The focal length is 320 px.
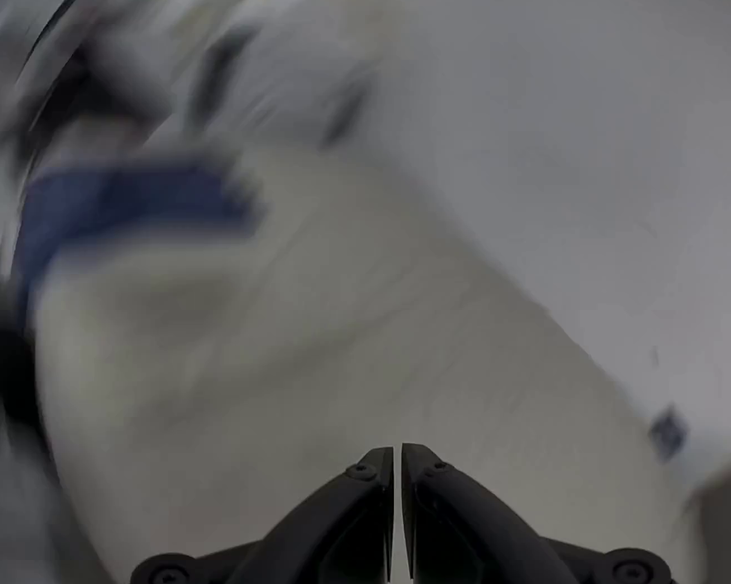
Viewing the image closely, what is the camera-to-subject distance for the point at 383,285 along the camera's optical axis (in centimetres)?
48.5

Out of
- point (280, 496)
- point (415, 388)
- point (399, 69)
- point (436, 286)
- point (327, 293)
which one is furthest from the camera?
point (399, 69)

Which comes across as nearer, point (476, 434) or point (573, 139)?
point (476, 434)

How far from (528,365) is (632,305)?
0.453 metres

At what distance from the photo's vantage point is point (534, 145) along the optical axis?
2.588 feet

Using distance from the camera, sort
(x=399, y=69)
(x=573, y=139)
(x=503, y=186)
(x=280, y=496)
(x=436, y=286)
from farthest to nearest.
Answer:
1. (x=399, y=69)
2. (x=503, y=186)
3. (x=573, y=139)
4. (x=436, y=286)
5. (x=280, y=496)

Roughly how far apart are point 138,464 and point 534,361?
677 mm

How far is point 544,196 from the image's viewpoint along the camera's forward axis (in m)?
0.805

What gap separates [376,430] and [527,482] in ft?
0.941

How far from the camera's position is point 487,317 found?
0.579 meters

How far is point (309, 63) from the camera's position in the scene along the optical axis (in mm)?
900

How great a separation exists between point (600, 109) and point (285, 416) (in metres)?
1.019

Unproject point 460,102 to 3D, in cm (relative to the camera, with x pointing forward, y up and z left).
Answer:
(90.7, 63.6, -29.8)

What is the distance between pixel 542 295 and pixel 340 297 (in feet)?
2.385

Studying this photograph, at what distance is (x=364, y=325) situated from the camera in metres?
0.412

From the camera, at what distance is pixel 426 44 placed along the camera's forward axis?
91.9 cm

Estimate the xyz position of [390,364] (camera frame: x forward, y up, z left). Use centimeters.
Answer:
(38.9, -9.0, -3.0)

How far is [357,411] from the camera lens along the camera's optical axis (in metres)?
0.327

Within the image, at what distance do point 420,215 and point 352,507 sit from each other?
70.7 centimetres

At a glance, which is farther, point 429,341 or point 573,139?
point 573,139

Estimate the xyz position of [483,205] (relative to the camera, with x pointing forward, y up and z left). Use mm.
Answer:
(944, 280, -371)

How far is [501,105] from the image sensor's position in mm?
823

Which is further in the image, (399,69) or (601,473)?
(399,69)
